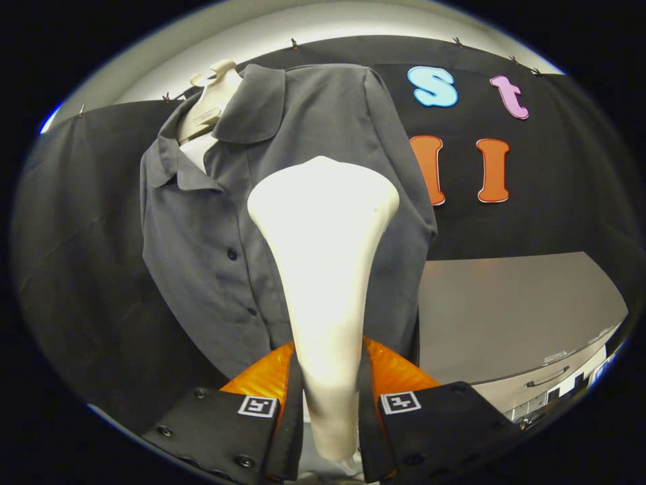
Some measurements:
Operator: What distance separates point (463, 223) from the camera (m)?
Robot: That's 0.734 metres.
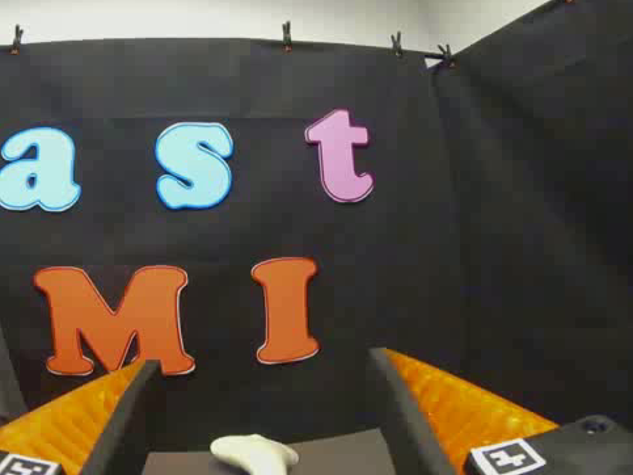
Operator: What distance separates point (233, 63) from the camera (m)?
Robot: That's 1.044 metres.
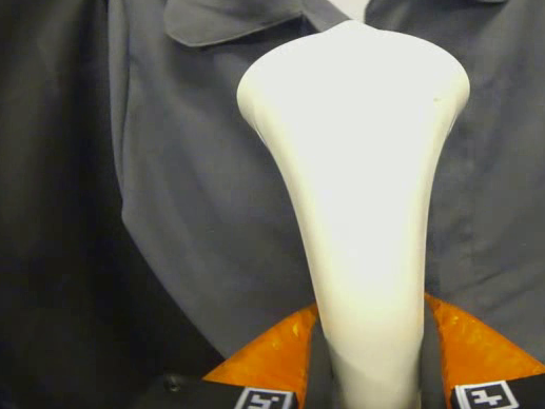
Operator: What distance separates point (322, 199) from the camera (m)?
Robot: That's 0.112 metres.
